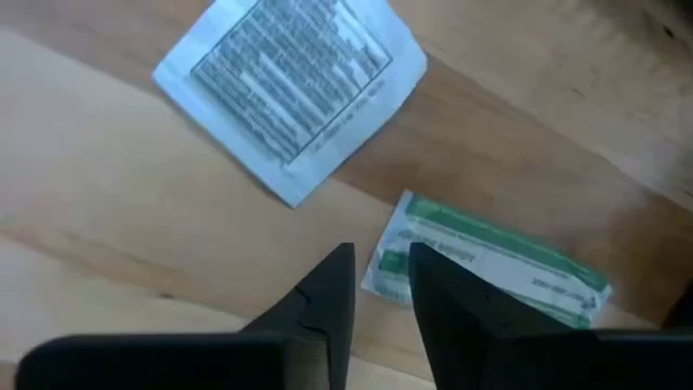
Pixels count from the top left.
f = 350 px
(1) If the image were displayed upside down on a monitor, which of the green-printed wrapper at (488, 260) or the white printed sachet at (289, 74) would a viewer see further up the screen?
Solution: the green-printed wrapper
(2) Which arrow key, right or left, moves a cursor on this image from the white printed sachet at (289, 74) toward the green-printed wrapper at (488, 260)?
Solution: right
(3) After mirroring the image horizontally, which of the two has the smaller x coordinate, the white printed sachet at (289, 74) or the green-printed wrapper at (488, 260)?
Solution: the green-printed wrapper
